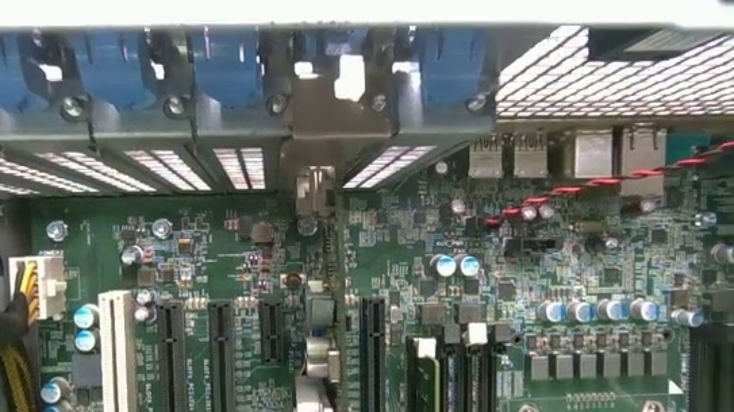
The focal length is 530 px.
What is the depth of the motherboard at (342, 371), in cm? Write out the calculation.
Real span ≈ 27.3 cm
Edges: (46, 405), (690, 333)
Apparent span = √((690 - 46)² + (405 - 333)²) = 648 px
Depth = focal length × real span / apparent span = 530 × 27.3 / 648 = 22.3 cm
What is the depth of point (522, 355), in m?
0.23
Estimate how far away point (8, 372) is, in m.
0.19
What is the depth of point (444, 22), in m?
0.07
